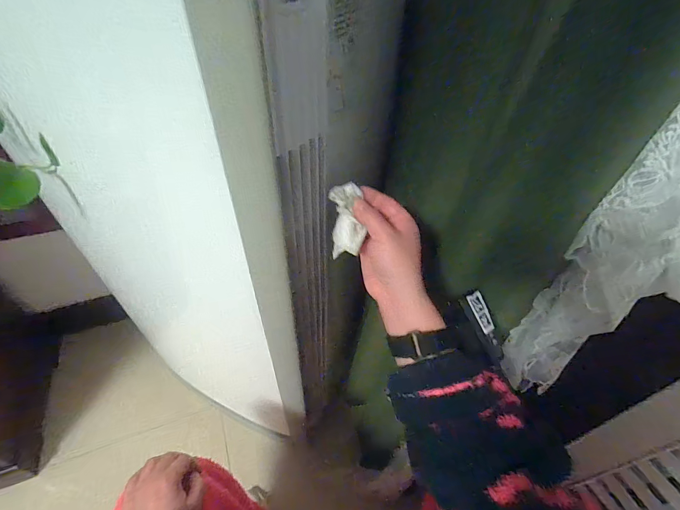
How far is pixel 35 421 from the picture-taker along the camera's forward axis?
0.838 m

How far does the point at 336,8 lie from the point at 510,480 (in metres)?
0.417

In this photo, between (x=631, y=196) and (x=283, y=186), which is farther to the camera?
(x=283, y=186)

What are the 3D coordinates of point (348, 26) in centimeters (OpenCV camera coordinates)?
(0.8, -21.2, 30.8)

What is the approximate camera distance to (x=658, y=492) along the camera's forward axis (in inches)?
15.71

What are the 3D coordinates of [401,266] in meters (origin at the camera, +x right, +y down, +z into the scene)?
(0.060, 0.011, 0.330)

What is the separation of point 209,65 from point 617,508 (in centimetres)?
70.0

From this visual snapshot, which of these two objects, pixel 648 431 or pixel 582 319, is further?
pixel 648 431

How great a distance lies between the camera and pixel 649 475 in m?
0.405

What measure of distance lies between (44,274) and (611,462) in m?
1.319

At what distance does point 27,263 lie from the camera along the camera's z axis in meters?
0.898

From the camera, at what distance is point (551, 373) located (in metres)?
0.415

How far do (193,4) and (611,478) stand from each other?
0.693 m

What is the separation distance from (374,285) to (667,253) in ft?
0.764

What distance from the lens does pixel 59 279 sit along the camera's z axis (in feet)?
3.247

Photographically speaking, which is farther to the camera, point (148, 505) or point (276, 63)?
point (148, 505)

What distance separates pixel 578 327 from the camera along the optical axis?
12.82 inches

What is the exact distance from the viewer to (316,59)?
11.47 inches

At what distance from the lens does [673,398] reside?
36.5 centimetres

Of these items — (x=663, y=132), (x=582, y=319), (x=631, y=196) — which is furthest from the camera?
(x=582, y=319)

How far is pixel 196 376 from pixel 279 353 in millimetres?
457

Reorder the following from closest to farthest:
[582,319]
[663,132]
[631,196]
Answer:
[663,132] → [631,196] → [582,319]

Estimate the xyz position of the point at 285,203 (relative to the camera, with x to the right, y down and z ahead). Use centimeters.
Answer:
(-5.6, -5.3, 34.1)
